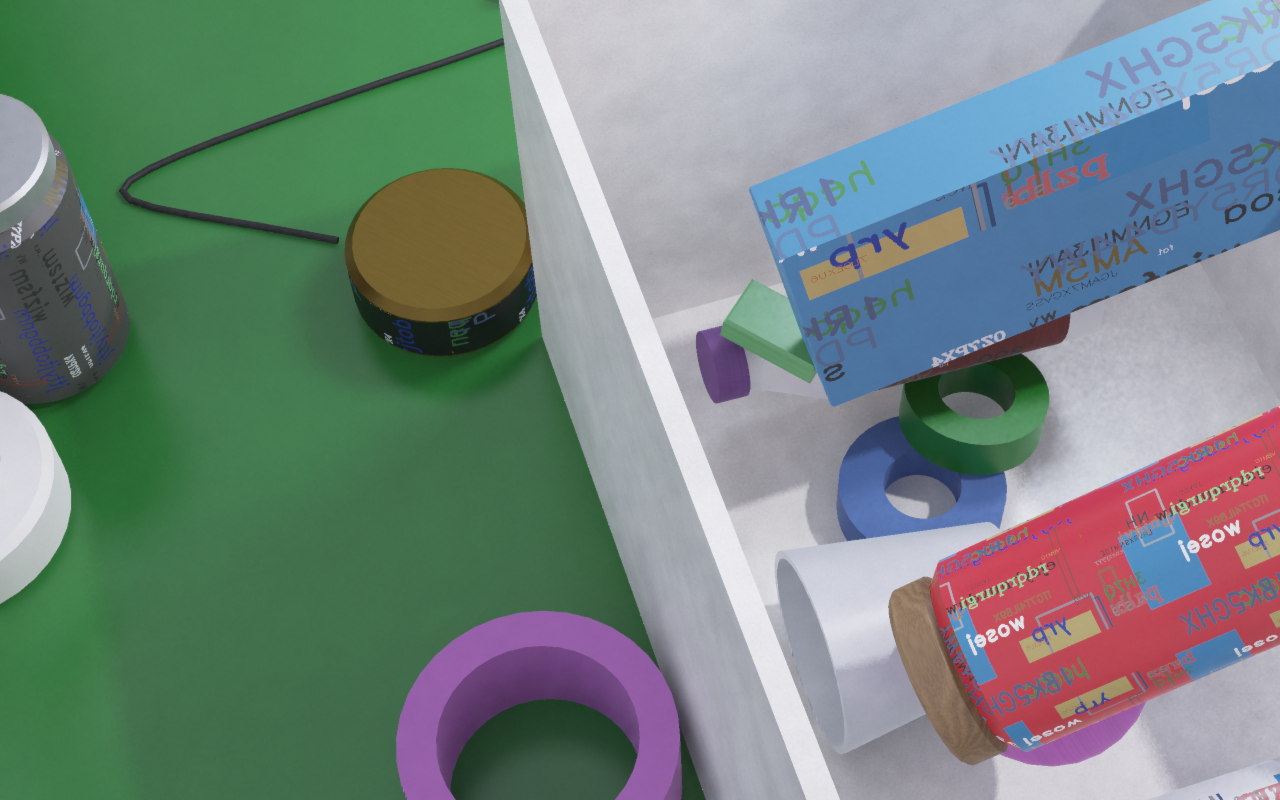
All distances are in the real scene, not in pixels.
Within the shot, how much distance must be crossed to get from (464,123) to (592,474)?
21.0 centimetres

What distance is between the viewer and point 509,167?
99.3 cm

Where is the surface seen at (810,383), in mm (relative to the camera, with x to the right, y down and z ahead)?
(68, -7, 839)

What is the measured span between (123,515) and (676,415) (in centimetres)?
33.8

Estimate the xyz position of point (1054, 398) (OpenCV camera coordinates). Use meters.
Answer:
(0.179, -0.001, 0.909)

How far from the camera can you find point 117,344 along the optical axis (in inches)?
36.58

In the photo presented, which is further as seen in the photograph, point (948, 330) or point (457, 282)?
point (457, 282)

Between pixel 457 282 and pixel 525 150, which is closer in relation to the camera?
pixel 525 150

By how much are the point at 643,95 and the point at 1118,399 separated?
0.26m

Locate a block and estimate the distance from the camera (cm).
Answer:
(769, 330), 81.5 cm

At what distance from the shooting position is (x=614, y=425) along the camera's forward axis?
2.537 feet

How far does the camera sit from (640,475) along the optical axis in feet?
2.43

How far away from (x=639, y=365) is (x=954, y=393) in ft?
0.92

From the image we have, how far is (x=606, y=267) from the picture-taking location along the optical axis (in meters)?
0.69

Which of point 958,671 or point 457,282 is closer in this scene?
point 958,671

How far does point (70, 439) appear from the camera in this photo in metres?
0.92

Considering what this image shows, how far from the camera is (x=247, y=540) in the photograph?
0.89 metres

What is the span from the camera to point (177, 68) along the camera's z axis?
1.03 metres
